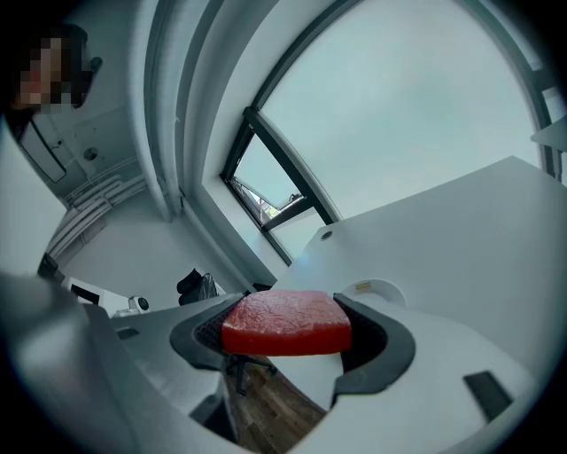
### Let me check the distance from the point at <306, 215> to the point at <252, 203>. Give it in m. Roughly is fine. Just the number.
0.8

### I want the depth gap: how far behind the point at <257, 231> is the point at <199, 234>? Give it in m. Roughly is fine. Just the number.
0.5

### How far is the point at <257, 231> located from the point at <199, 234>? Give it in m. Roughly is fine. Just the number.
1.2

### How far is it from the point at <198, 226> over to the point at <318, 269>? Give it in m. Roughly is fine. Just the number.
1.9

